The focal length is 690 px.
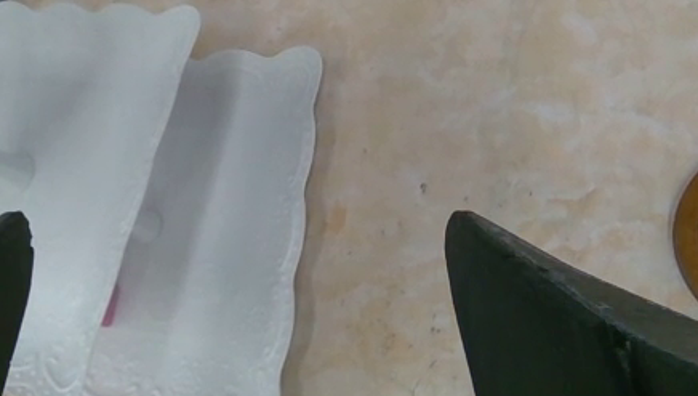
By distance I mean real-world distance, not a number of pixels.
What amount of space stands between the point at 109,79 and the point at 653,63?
0.304 meters

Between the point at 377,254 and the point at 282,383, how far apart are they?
95mm

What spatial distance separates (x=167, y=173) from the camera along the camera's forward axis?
475 mm

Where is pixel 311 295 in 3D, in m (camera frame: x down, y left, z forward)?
(0.059, 0.024, 0.430)

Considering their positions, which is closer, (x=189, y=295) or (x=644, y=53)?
(x=644, y=53)

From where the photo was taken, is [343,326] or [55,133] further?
[343,326]

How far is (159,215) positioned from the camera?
1.536ft

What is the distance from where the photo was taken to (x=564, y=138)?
41.5cm

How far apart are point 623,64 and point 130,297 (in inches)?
13.34

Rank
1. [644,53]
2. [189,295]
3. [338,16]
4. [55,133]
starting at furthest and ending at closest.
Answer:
1. [338,16]
2. [189,295]
3. [644,53]
4. [55,133]

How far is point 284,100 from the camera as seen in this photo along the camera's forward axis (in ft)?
1.510

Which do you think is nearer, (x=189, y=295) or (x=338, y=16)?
(x=189, y=295)

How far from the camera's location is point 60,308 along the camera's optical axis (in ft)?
1.010

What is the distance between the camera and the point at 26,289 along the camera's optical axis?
0.140 m

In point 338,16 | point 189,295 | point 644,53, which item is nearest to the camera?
point 644,53

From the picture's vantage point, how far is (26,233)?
0.453ft

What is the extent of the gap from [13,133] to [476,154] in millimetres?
267

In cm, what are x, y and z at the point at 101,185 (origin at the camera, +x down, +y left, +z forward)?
(-0.6, 11.9, 32.1)

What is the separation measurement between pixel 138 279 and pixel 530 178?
0.847 feet

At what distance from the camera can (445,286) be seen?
1.347ft

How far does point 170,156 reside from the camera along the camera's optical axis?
0.478m

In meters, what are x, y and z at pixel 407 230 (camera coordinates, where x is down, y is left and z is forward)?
(0.018, -0.033, 0.425)

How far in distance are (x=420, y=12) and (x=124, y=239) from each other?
25.9 cm
